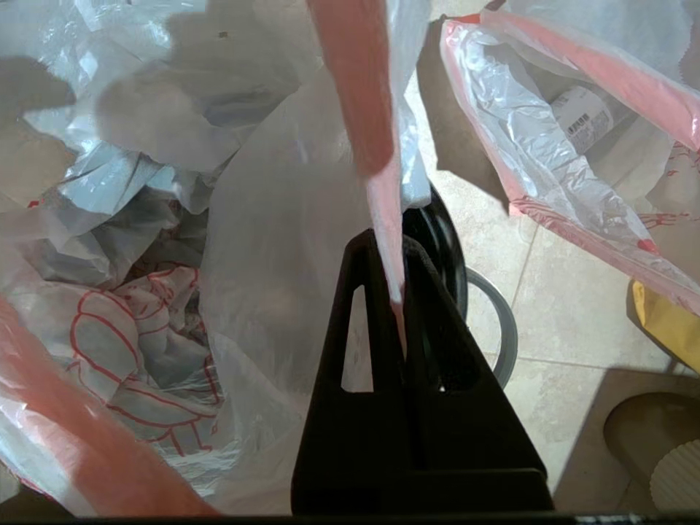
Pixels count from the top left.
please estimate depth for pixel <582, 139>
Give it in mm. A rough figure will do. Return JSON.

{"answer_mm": 489}

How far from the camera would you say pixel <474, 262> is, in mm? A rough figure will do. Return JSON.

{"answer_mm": 588}

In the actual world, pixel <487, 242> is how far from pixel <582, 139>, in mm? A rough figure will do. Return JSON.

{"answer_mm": 156}

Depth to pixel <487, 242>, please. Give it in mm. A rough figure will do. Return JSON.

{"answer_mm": 579}

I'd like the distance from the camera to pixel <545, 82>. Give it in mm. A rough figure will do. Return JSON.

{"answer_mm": 493}

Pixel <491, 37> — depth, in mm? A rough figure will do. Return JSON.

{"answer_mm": 416}

